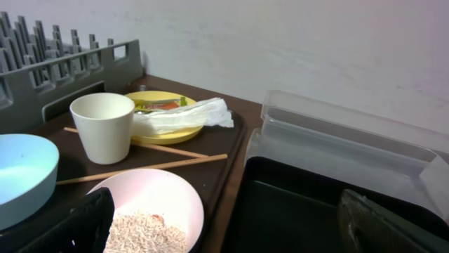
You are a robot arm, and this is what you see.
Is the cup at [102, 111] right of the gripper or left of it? Left.
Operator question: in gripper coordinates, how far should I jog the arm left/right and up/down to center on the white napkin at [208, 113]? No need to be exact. 1 inch left and 4 inches down.
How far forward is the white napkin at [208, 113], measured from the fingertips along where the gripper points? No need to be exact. 14 inches.
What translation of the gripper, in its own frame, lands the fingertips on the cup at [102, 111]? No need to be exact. Go 7 inches left, 2 inches down and 9 inches forward.
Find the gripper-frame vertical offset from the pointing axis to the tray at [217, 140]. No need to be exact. The gripper should go 5 inches down.
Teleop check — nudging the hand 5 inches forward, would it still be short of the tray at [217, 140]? Yep.
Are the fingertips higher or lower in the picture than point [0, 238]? The fingertips are higher in the picture.
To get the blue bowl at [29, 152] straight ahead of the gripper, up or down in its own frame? The gripper should go down.
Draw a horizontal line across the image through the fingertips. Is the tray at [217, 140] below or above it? In the image, the tray at [217, 140] is above the fingertips.
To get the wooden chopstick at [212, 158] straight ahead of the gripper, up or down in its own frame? Down.
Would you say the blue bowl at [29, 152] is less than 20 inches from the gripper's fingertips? Yep.
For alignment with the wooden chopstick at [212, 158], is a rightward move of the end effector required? Nope.
